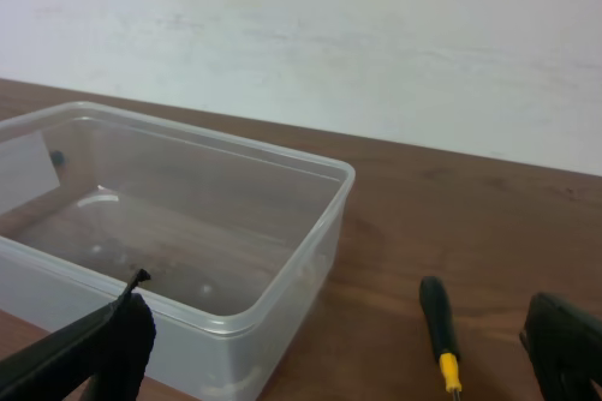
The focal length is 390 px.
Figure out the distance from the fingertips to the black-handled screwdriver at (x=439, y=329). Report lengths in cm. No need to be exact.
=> Around 23 cm, I'd say.
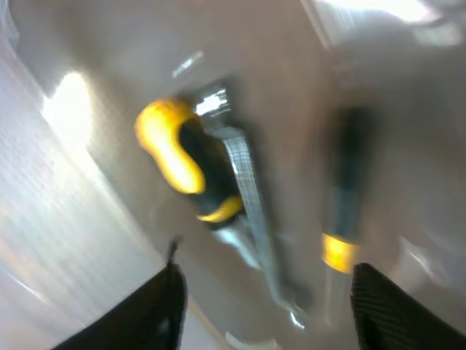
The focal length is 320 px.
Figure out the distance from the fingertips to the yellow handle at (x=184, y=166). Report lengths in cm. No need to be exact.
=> Around 10 cm, I'd say.
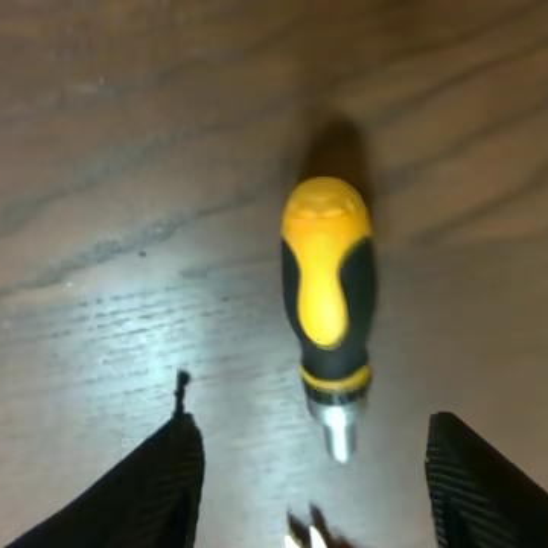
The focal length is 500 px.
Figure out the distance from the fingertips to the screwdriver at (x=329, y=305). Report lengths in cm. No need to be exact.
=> Around 5 cm, I'd say.
